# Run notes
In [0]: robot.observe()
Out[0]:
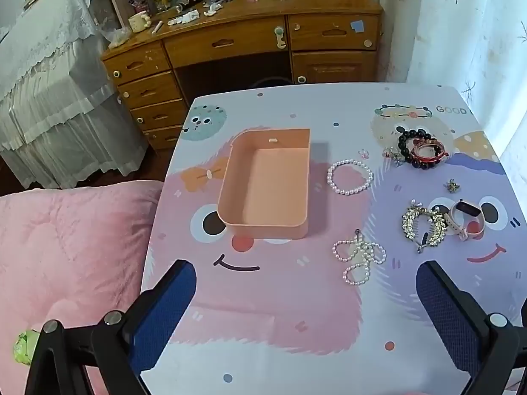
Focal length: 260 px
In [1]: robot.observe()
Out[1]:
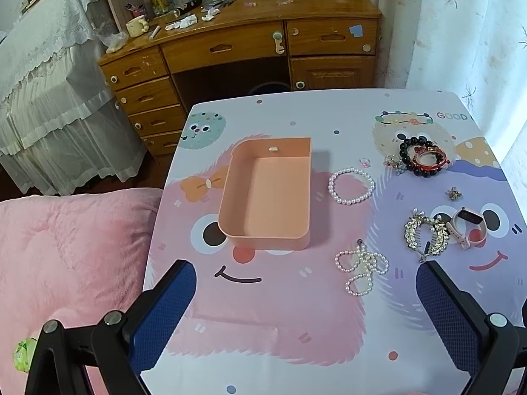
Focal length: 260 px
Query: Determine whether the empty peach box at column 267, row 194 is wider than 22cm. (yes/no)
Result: no
